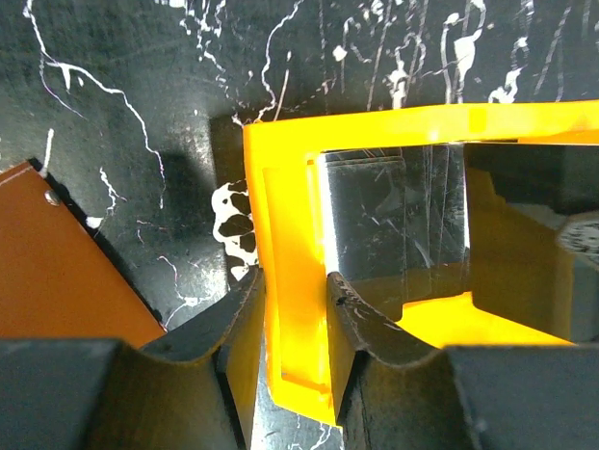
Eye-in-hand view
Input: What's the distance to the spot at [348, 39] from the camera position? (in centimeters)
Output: 18.2 centimeters
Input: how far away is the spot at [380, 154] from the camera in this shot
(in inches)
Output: 7.6 inches
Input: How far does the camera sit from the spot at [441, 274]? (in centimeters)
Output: 22.1 centimeters
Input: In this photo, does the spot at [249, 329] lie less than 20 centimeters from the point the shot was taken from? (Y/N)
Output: Y
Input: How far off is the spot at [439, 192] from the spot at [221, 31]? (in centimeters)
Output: 13.8 centimeters
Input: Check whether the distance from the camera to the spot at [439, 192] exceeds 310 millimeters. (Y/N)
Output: N
